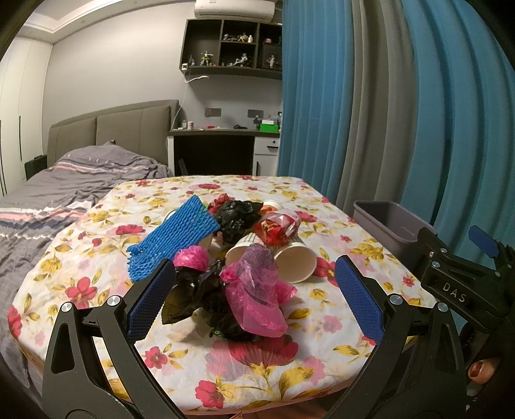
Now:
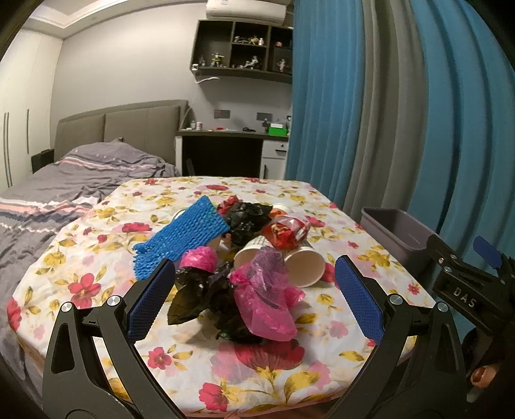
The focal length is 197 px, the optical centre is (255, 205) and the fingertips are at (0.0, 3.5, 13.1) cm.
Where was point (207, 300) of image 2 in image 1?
[198, 299]
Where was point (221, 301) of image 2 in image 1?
[214, 299]
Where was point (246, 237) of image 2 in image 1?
[237, 235]
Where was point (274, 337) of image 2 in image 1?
[265, 333]
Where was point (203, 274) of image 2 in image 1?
[193, 273]
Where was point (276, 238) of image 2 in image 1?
[266, 235]
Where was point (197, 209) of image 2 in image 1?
[188, 209]
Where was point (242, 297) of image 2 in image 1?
[233, 295]
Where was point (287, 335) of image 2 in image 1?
[277, 331]
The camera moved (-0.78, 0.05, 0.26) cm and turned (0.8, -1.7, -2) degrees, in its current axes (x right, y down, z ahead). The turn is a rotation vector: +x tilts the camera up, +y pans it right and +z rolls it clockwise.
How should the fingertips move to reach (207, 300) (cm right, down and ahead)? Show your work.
Same point in image 1: (198, 299)
Lens distortion: too large to triangulate
Estimated depth ≈ 18.2 cm
Right of the camera ≈ -5.0 cm
Down from the camera ≈ 9.8 cm
From the fingertips = (right, down, depth) - fingertips = (-5.0, 9.8, 18.2) - (0.0, 3.5, 13.1) = (-5.0, 6.3, 5.1) cm
Between the fingers? no
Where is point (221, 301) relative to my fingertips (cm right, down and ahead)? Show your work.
Same point in image 1: (214, 299)
Lens distortion: too large to triangulate
Estimated depth ≈ 21.4 cm
Right of the camera ≈ -4.1 cm
Down from the camera ≈ 11.5 cm
From the fingertips = (right, down, depth) - fingertips = (-4.1, 11.5, 21.4) - (0.0, 3.5, 13.1) = (-4.1, 8.0, 8.3) cm
Between the fingers? no
